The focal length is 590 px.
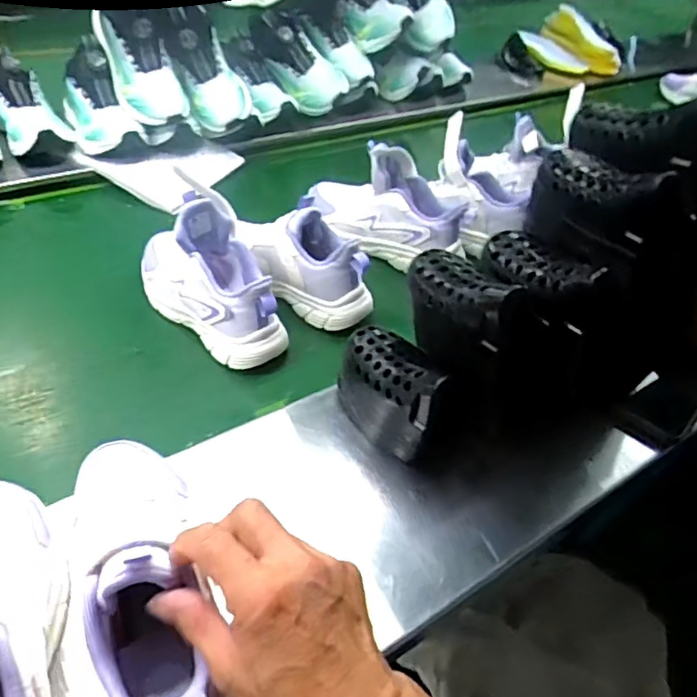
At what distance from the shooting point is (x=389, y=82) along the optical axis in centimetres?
116.3

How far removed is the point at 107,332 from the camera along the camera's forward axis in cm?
65.9

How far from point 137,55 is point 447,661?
3.290 ft

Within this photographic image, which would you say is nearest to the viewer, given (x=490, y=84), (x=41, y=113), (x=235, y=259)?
(x=235, y=259)

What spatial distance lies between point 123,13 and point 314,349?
552 mm

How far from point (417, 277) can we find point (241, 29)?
72.9cm

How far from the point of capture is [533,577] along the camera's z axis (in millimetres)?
1084

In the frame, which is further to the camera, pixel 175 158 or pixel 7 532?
pixel 175 158

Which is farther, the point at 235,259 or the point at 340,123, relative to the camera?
the point at 340,123

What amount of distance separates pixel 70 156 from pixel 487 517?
2.575 feet

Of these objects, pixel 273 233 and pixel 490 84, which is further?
pixel 490 84

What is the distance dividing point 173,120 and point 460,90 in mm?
652

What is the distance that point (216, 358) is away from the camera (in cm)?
64.6

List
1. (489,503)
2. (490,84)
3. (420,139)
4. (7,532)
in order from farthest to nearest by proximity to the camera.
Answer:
(490,84) > (420,139) > (489,503) > (7,532)

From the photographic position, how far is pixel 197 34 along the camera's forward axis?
0.845 m

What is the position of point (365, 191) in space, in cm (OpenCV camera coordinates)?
(2.4, -22.0, 83.0)

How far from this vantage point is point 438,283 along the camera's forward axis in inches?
19.33

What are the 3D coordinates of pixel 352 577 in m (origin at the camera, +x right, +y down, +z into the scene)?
(0.002, 0.124, 0.320)

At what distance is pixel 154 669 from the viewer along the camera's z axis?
359mm

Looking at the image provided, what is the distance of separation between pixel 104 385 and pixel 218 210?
0.222m

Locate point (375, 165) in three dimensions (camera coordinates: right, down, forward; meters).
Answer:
(0.035, -0.238, 0.770)

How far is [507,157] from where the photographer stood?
952 millimetres

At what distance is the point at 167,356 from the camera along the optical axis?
2.111 feet
